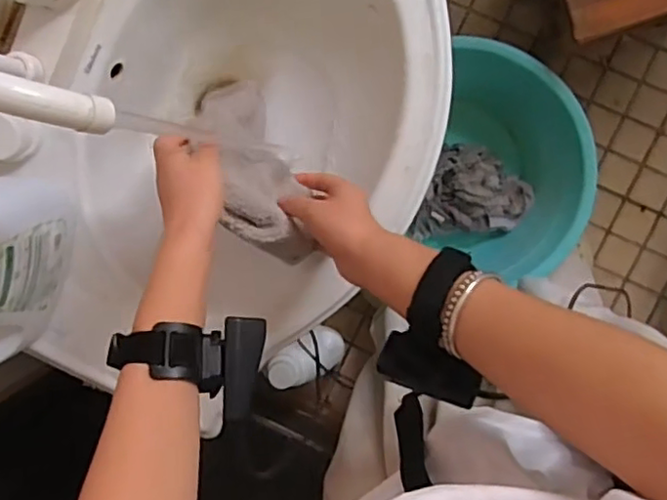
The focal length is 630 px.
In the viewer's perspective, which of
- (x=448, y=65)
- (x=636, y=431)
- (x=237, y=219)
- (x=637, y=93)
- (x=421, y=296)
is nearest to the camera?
(x=636, y=431)

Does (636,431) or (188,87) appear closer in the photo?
(636,431)

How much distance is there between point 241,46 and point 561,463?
1.658 ft

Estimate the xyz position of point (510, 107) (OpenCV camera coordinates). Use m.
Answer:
(0.337, -0.275, 1.208)

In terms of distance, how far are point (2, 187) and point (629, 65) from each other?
3.918 feet

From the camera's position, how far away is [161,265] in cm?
42.4

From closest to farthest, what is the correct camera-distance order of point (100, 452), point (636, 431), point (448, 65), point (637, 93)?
point (636, 431), point (100, 452), point (448, 65), point (637, 93)

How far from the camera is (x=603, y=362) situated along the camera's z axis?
1.084 ft

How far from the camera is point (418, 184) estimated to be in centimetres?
58.3

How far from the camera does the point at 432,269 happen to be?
416 mm

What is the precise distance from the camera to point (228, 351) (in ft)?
1.405

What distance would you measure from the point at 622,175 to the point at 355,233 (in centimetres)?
102.1

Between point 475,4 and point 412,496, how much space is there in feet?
3.978

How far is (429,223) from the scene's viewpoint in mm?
1303

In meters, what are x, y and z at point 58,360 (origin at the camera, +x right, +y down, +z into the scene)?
(-0.272, 0.108, 0.614)

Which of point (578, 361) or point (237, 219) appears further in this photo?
point (237, 219)

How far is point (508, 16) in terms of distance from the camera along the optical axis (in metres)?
1.308

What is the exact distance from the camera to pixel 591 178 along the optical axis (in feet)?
3.676

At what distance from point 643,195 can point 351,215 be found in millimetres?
1029

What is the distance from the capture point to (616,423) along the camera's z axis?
1.068 feet

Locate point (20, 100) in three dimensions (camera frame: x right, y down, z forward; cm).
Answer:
(-17.1, -8.2, 33.0)

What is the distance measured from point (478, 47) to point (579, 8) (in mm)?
199
